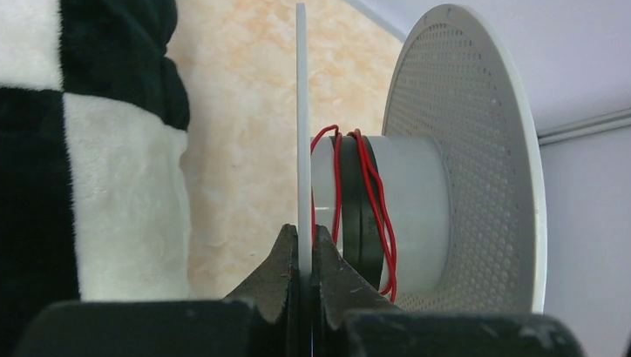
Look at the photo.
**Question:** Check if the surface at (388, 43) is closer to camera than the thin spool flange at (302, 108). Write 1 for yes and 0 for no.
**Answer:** 0

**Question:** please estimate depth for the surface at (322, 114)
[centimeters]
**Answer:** 50.6 centimeters or so.

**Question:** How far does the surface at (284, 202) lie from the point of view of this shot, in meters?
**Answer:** The surface at (284, 202) sits about 0.450 meters away.

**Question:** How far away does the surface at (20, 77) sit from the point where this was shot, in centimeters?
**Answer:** About 16.5 centimeters.

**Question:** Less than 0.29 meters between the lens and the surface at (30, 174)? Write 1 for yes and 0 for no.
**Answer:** 1

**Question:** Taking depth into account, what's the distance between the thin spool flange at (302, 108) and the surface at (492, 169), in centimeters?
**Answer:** 6.7 centimeters

